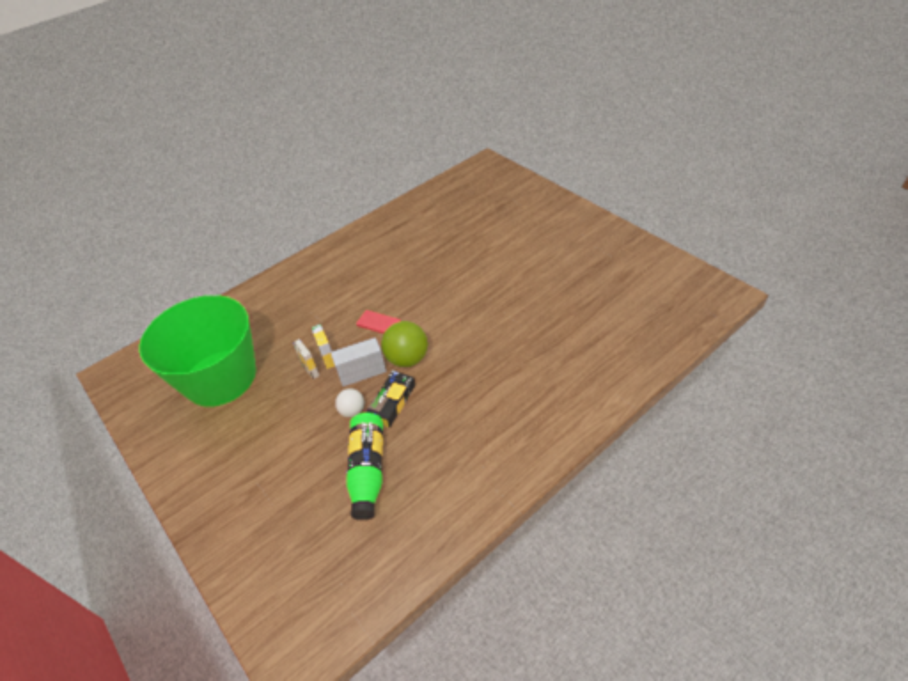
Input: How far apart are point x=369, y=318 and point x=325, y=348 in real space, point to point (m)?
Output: 0.115m
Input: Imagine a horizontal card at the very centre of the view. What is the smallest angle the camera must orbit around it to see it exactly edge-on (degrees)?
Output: 48°
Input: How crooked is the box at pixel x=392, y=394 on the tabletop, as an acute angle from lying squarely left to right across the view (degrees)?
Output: 66°
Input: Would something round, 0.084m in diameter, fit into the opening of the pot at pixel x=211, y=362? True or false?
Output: true
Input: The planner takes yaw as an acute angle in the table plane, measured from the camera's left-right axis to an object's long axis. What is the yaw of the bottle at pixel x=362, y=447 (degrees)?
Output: 87°
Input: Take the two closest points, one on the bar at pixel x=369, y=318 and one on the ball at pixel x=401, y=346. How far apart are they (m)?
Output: 0.030m
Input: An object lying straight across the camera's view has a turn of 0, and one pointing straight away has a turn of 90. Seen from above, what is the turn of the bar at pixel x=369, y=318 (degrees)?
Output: 24°
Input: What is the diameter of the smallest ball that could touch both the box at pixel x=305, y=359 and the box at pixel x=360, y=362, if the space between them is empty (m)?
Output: 0.030m
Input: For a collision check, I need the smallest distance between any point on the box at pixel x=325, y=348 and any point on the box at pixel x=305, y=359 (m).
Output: 0.017m
